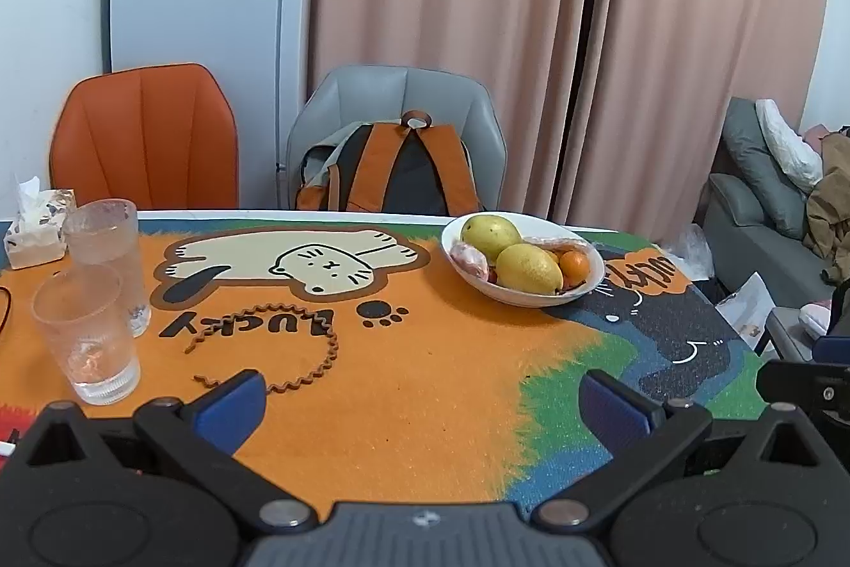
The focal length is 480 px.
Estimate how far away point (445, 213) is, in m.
0.906
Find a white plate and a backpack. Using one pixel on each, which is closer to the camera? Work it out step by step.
White plate: pixel (527, 299), depth ≈ 49.0 cm
Backpack: pixel (406, 166), depth ≈ 92.9 cm
Compare the depths: 49.0 < 92.9
Closer: white plate
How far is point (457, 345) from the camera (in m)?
0.466
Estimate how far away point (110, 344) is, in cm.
31.8
